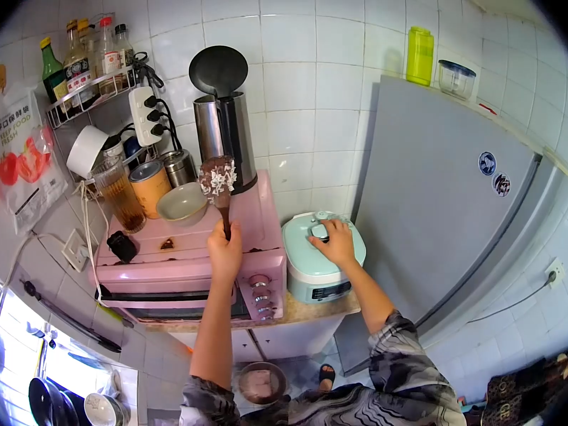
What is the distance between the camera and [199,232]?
0.473m

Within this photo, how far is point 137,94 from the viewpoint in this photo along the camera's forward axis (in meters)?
0.408

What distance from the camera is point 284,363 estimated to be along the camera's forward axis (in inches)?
44.53

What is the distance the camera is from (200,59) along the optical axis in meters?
0.360

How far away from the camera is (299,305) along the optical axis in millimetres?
680

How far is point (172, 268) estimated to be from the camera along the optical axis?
40.6 centimetres

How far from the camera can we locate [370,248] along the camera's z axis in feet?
2.536

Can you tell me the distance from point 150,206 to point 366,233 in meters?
0.731

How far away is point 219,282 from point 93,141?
492 millimetres

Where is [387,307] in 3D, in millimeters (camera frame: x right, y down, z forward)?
(214, 191, 384)

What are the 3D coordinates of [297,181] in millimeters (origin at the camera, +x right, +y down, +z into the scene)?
(47, -111, 775)

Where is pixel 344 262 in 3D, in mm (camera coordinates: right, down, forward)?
(147, 119, 507)

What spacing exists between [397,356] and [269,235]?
34.6cm

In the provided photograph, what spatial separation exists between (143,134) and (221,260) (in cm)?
40.6

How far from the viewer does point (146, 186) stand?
0.453 meters

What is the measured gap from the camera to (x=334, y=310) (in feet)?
2.143

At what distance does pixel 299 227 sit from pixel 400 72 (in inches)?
24.18
